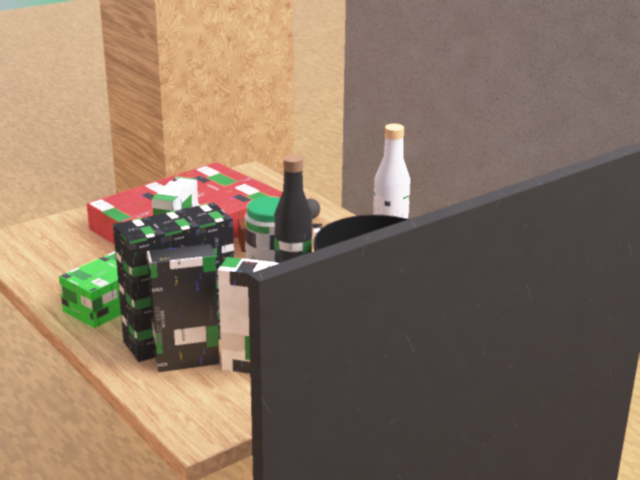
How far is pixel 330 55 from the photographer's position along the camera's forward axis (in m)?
5.107

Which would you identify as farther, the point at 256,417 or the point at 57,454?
the point at 57,454

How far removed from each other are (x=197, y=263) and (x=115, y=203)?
0.501m

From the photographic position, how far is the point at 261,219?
5.457 feet

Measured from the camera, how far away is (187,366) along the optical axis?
4.767 feet

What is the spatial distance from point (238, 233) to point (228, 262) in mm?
413

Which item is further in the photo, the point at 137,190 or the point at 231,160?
the point at 231,160

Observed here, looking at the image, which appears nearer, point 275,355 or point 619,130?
point 275,355

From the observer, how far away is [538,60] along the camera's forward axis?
1785mm

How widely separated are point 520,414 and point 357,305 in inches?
15.21

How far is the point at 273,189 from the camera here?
1897 millimetres

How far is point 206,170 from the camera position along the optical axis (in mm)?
1976

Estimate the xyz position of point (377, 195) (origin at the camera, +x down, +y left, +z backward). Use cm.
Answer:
(-7.5, -9.7, -172.6)

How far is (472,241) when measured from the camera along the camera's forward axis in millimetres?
1143

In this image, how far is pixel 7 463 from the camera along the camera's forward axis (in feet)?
7.356

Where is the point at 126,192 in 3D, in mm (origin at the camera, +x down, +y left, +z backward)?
(-87, 356, -1878)

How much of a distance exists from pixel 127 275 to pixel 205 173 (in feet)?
1.878

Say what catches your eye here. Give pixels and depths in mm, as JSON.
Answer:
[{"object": "box", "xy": [184, 307], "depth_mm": 1410}]
